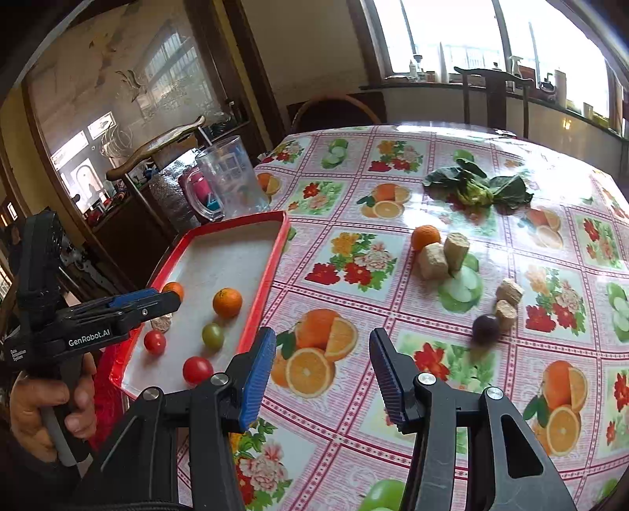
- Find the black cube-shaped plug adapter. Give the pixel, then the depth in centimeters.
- not in frame
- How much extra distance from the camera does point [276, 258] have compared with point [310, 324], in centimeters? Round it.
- roughly 6 cm
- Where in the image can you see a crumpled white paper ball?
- no crumpled white paper ball in view
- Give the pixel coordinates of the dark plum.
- [486, 329]
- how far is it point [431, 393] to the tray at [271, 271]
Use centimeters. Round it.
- roughly 24 cm
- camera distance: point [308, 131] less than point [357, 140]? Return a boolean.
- false
